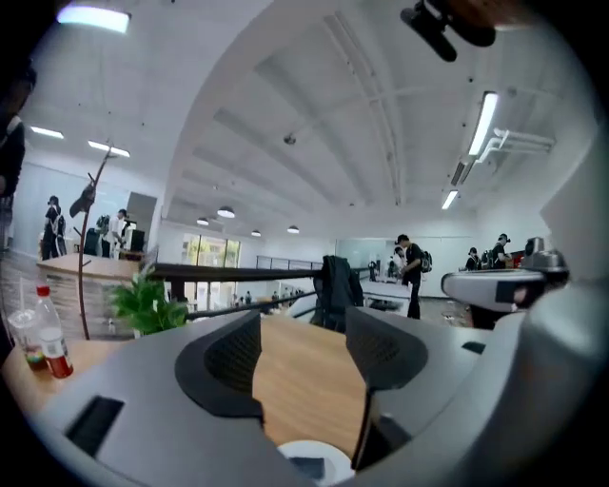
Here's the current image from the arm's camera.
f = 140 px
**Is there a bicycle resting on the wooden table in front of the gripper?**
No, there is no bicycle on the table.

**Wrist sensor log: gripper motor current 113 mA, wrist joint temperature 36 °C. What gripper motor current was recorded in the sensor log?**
113 mA

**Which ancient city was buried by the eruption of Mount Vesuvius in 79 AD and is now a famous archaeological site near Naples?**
Pompeii

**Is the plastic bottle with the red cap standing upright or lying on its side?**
The bottle is standing upright.

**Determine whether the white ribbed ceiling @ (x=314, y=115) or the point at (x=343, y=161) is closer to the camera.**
the white ribbed ceiling @ (x=314, y=115)

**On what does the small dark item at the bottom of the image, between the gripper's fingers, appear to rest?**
A round white plate

